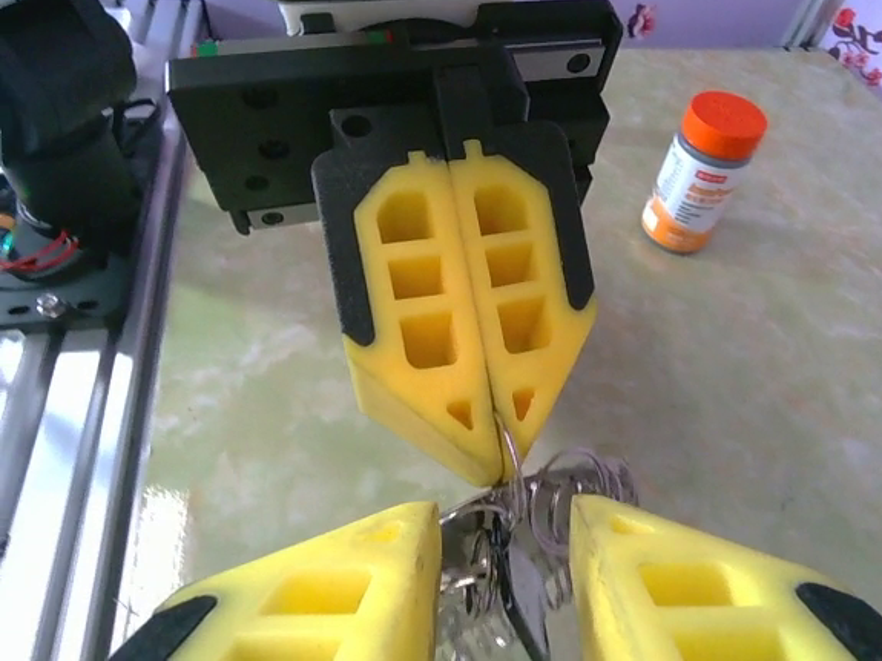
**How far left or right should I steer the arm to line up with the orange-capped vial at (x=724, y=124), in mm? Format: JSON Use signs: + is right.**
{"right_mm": 143}

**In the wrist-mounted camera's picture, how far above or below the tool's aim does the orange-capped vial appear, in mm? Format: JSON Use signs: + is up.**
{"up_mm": 12}

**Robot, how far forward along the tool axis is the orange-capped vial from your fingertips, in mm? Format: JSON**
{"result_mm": 317}

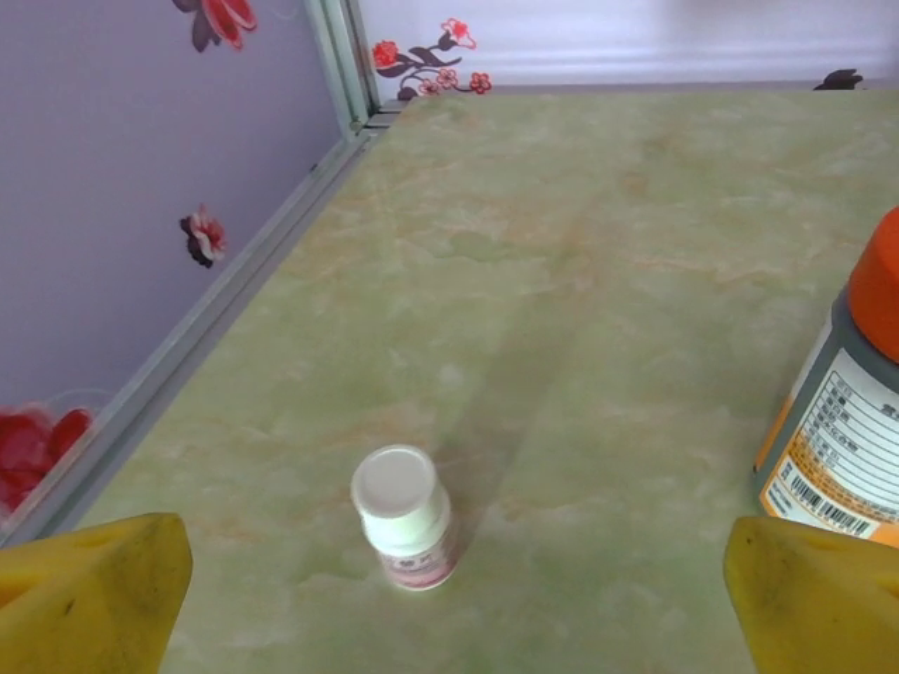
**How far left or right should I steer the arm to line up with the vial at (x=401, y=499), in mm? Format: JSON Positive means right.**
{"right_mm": -16}

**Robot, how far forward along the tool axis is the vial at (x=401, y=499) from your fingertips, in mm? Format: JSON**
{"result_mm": 48}

